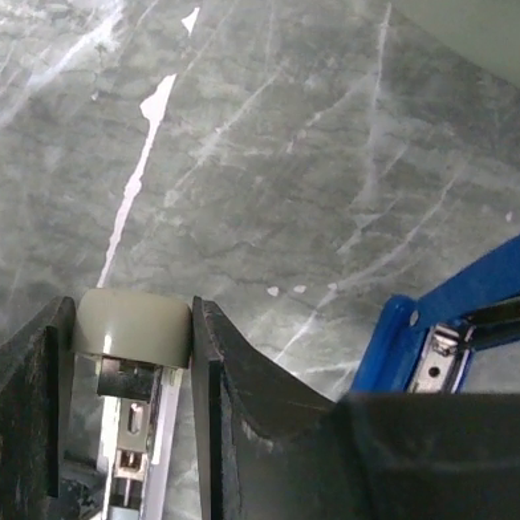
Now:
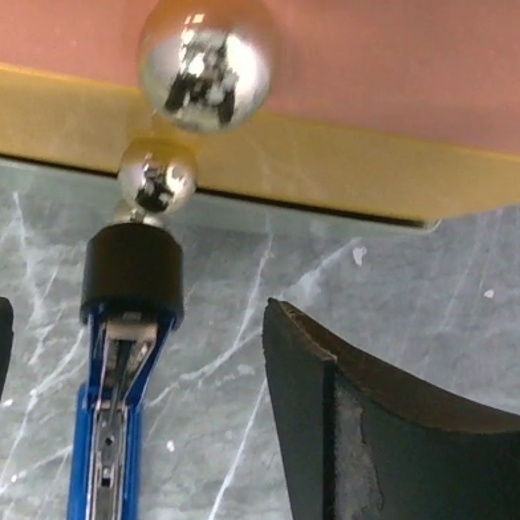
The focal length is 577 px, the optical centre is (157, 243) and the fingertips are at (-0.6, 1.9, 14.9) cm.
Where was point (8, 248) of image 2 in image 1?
[353, 107]
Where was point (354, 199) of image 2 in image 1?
out of view
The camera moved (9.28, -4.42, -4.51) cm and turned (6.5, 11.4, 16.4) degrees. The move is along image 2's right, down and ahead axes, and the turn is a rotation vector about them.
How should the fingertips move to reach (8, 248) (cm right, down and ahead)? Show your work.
In image 1: (353, 107)
Lens distortion: small
With the camera's turn undone = (353, 107) rotated by (-6.5, -11.4, -16.4) degrees = (196, 147)
Parallax in x = 196 - 8 = 188 px
Pixels from centre = 196 - 157 = 39 px
Depth = (focal length * move right - pixels from centre * move ahead) / parallax = (577 * 9.28 - 39 * (-4.51)) / 188 = (5354.56 - (-175.89)) / 188 = 5530.45 / 188 = 29.4 cm
Right of the camera = (x - centre x) * depth / focal length = (8 - 157) * 29.4 / 577 = -7.6 cm
Down from the camera = (y - centre y) * depth / focal length = (248 - 243) * 29.4 / 577 = 0.3 cm
Offset = (right, down, depth) - fingertips = (-7.6, 0.3, 29.4) - (-0.6, 1.9, 14.9) = (-7.0, -1.6, 14.5) cm
Between the fingers? no
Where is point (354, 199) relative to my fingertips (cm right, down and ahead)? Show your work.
In image 1: out of view, so can't triangulate
Estimated depth ≈ 18.8 cm
Right of the camera = (x - centre x) * depth / focal length = (354 - 157) * 18.8 / 577 = 6.4 cm
Down from the camera = (y - centre y) * depth / focal length = (199 - 243) * 18.8 / 577 = -1.4 cm
Offset = (right, down, depth) - fingertips = (6.4, -1.4, 18.8) - (-0.6, 1.9, 14.9) = (7.0, -3.3, 3.9) cm
Between the fingers? no
